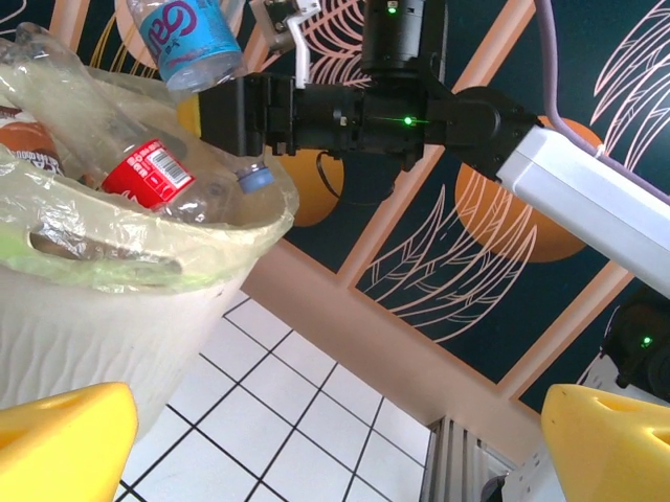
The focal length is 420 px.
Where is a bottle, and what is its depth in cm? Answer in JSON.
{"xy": [186, 36], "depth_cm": 32.9}
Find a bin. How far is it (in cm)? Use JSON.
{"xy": [129, 318], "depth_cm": 27.8}
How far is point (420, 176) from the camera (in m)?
0.697
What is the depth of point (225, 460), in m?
0.474
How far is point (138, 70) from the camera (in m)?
0.654
